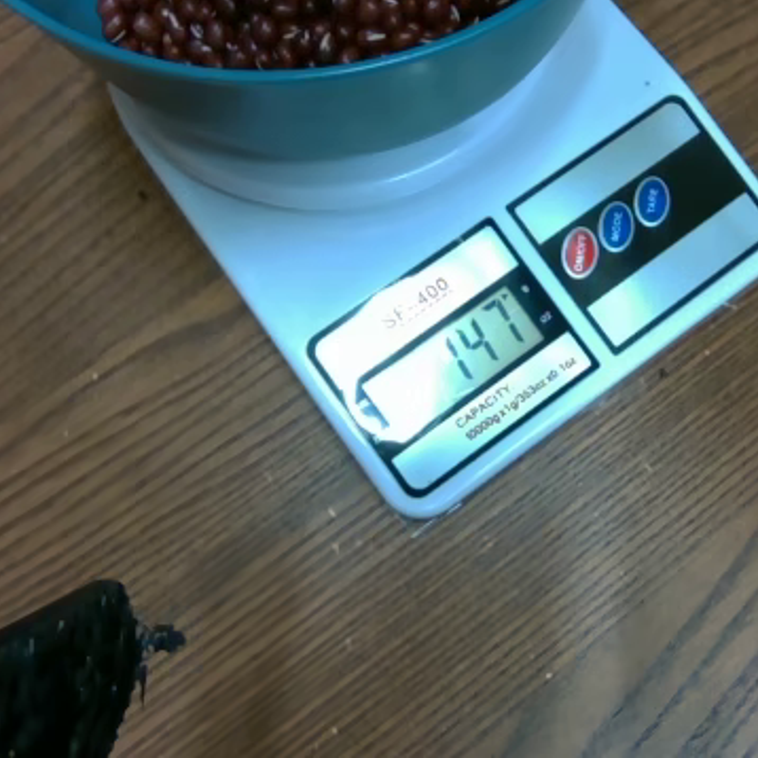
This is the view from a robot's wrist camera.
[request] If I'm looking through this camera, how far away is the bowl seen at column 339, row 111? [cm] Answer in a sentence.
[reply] The camera sees the bowl seen at column 339, row 111 at a depth of 14.4 centimeters.
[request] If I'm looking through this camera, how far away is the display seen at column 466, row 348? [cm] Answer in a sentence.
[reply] The camera sees the display seen at column 466, row 348 at a depth of 20.3 centimeters.
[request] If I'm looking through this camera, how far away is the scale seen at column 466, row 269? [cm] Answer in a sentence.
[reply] The camera sees the scale seen at column 466, row 269 at a depth of 20.6 centimeters.
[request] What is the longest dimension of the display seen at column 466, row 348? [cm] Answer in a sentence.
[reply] Judging from the image, the display seen at column 466, row 348 is about 5.2 centimeters long.
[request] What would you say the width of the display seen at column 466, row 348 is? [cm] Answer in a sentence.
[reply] Side to side, the width of the display seen at column 466, row 348 is about 2.1 centimeters.
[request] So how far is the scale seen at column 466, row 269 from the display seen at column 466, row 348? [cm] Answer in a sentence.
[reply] Measured in 3D, the distance from the scale seen at column 466, row 269 to the display seen at column 466, row 348 is 2.4 centimeters.
